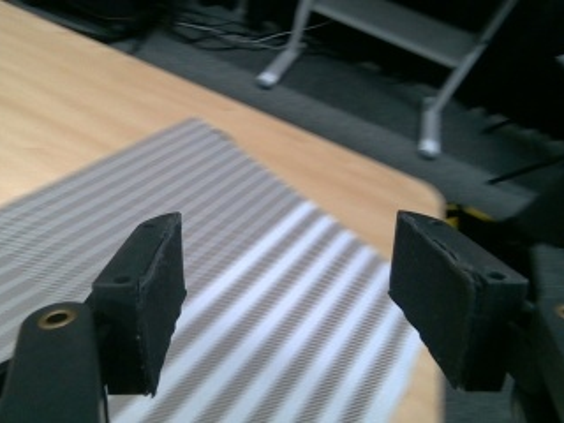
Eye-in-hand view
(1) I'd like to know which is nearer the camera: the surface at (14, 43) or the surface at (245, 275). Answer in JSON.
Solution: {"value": "surface at (245, 275)"}
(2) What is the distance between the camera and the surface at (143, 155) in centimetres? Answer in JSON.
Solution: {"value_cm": 34.5}
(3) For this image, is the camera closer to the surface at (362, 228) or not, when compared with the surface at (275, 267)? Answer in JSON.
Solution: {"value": false}
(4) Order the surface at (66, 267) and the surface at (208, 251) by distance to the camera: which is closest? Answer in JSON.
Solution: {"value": "surface at (66, 267)"}
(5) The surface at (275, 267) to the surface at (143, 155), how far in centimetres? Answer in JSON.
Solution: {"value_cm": 15.9}
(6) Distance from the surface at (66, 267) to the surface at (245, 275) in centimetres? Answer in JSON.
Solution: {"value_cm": 12.9}
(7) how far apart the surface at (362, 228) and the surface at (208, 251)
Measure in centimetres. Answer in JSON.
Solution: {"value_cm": 15.0}
